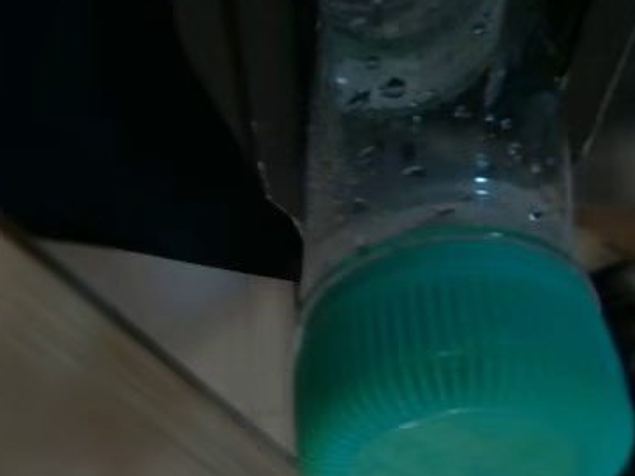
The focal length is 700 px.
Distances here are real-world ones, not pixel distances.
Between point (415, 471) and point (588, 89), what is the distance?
0.044m

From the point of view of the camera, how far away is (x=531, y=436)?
6.8cm

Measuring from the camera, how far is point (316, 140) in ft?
0.258

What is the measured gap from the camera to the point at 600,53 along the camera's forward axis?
74mm

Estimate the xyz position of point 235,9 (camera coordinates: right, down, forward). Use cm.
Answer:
(-0.8, -2.2, 7.2)

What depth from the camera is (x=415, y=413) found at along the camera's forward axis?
6.3 centimetres

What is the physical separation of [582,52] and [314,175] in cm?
3.1

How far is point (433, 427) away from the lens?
6.3 cm

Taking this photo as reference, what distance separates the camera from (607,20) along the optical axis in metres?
0.071

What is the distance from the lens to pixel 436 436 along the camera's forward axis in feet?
0.210

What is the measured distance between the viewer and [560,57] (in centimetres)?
7.7

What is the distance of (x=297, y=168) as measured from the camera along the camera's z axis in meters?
0.080

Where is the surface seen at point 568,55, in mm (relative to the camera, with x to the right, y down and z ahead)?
(27, -19, 76)

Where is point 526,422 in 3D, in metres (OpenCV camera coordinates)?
(0.020, 0.018, 0.066)
